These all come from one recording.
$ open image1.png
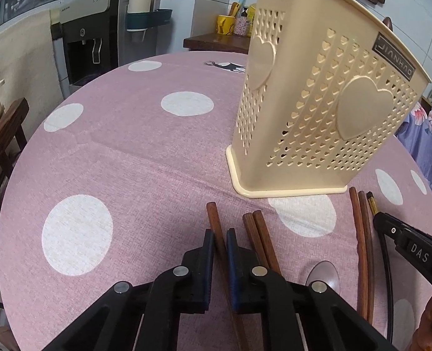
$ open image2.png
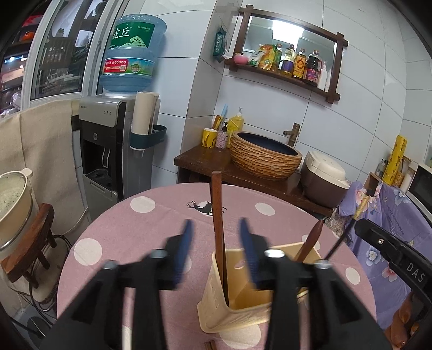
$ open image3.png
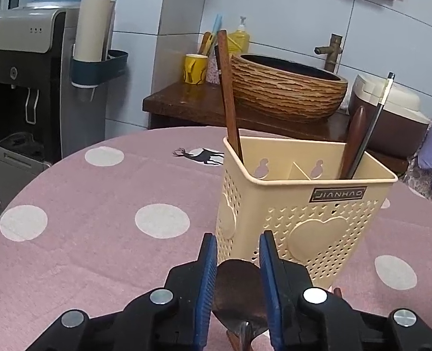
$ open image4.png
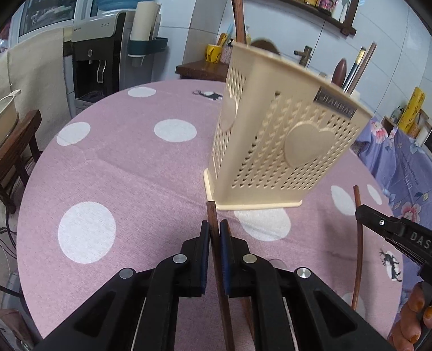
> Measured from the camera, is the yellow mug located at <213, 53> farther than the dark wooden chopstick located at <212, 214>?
yes
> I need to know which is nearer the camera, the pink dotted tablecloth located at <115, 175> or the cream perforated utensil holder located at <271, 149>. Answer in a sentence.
Depth-wise, of the pink dotted tablecloth located at <115, 175> and the cream perforated utensil holder located at <271, 149>, the nearer is the cream perforated utensil holder.
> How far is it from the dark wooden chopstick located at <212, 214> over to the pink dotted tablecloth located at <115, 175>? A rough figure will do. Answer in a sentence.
The real-world distance between the dark wooden chopstick located at <212, 214> and the pink dotted tablecloth located at <115, 175> is approximately 14 cm.
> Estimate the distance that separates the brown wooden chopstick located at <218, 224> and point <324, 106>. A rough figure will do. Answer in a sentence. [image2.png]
In the real scene, the brown wooden chopstick located at <218, 224> and point <324, 106> are separated by 112 cm, point to point.
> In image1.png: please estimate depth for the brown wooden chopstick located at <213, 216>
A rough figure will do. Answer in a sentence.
Seen from the camera, the brown wooden chopstick located at <213, 216> lies at a depth of 14 cm.
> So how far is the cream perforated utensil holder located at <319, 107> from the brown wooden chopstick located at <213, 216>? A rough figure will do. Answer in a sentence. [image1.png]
The distance separating the cream perforated utensil holder located at <319, 107> and the brown wooden chopstick located at <213, 216> is roughly 10 cm.
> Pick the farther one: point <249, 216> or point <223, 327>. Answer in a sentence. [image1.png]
Measured from the camera, the farther of point <249, 216> and point <223, 327> is point <249, 216>.
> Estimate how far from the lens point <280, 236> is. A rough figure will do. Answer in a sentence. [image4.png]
In camera coordinates, point <280, 236> has a depth of 18 cm.
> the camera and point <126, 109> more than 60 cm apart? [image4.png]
no
